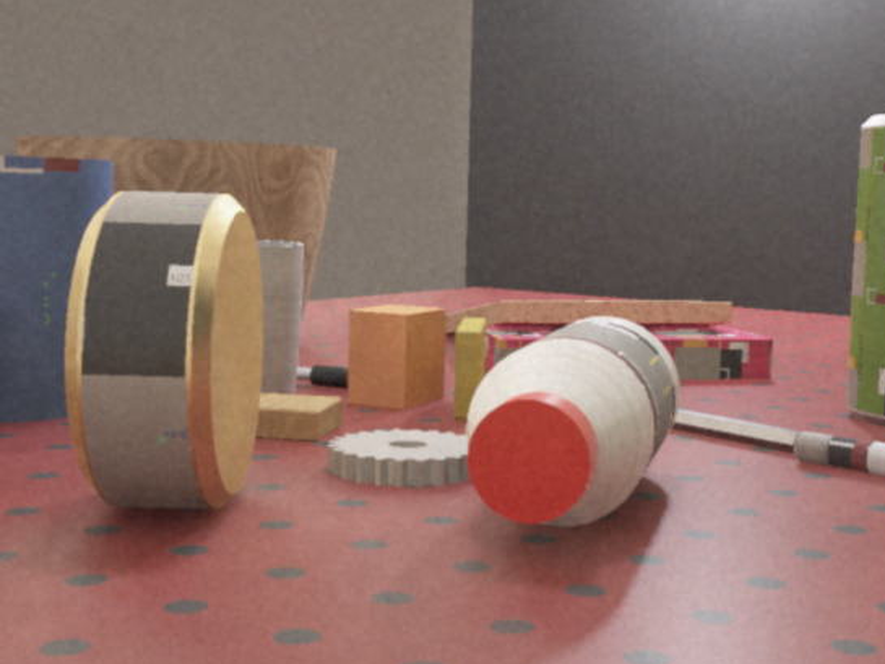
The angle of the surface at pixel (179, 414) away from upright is 14°.
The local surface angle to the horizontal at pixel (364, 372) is 90°.
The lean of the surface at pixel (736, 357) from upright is 0°.
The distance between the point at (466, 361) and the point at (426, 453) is 108 mm.
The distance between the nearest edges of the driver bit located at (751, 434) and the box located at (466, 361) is 72 mm.
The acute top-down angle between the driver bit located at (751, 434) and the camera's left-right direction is 51°.
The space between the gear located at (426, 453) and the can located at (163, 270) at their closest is 26 mm.
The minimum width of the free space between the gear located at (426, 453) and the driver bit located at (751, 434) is 99 mm.
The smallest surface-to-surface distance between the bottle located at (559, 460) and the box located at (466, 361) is 77 mm.
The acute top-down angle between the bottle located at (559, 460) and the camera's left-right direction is 74°.
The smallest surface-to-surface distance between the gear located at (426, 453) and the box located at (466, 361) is 68 mm.
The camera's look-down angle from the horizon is 6°.
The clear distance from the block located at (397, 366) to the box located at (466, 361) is 7 mm.
